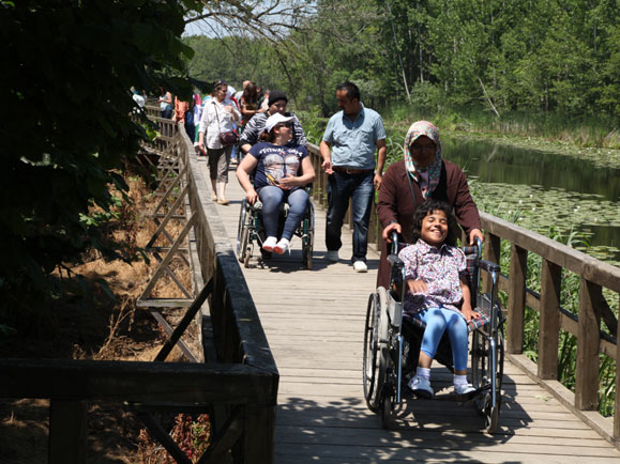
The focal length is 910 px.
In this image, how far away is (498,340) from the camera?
468 centimetres

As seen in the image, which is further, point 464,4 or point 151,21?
point 464,4

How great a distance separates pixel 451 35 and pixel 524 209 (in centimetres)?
5185

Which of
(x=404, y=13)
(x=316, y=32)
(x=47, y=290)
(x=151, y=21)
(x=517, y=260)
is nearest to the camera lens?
(x=151, y=21)

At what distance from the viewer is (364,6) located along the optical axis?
2076 cm

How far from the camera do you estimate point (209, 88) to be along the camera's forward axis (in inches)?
103

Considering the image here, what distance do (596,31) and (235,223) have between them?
42.1 metres

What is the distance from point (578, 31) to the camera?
49.5m

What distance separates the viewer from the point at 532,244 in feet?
18.3

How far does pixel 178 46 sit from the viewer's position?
2262 mm

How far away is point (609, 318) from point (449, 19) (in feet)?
211

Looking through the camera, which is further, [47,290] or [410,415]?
[410,415]

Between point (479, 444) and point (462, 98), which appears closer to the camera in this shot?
point (479, 444)

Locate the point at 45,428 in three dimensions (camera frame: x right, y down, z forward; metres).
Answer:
(-2.28, 1.70, 7.87)

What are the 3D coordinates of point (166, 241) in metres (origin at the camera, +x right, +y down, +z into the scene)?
(-2.11, 0.13, 13.39)

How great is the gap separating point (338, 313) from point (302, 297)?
1.84 ft

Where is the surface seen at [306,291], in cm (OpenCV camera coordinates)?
(-3, 51, 784)

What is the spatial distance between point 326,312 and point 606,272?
115 inches

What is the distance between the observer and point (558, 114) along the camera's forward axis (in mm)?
45410

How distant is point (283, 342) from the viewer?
6.19 metres

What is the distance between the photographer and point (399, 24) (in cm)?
7592

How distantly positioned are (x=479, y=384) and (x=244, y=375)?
110 inches

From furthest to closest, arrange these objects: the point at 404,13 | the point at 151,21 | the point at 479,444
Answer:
the point at 404,13 → the point at 479,444 → the point at 151,21
